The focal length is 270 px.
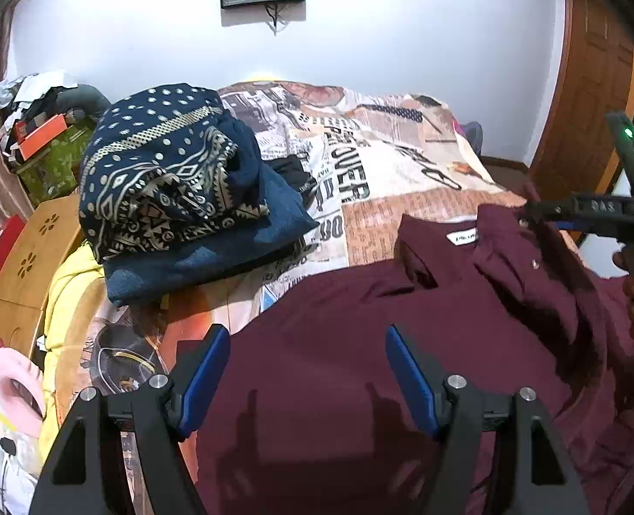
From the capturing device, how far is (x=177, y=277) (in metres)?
0.233

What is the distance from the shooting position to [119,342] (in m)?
0.239

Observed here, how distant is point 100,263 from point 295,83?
66.9cm

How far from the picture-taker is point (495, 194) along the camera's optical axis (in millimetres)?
325

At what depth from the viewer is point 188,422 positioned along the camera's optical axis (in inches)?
2.34

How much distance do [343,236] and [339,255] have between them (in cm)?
3.0

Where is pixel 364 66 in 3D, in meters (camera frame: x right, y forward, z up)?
(0.262, 1.125, 1.015)

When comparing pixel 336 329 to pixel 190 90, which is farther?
pixel 190 90

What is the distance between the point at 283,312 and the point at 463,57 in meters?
1.742

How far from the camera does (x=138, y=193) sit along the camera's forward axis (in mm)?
163

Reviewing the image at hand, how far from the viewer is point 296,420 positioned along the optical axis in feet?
0.492

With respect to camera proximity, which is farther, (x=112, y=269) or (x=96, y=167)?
(x=112, y=269)

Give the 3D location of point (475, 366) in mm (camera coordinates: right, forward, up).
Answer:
(119, 159, -80)

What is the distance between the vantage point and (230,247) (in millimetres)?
244

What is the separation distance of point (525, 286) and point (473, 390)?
0.620ft

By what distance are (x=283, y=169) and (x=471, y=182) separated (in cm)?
29.0

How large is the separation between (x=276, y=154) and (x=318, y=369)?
1.301 feet

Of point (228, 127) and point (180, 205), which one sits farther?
point (228, 127)

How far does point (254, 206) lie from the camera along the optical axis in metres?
0.238

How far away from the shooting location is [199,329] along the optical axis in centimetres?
26.6

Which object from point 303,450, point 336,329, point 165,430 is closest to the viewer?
point 165,430

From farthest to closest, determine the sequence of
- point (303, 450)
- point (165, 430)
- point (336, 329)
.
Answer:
point (336, 329)
point (303, 450)
point (165, 430)

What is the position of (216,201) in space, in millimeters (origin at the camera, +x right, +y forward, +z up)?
(-81, 200, 45)
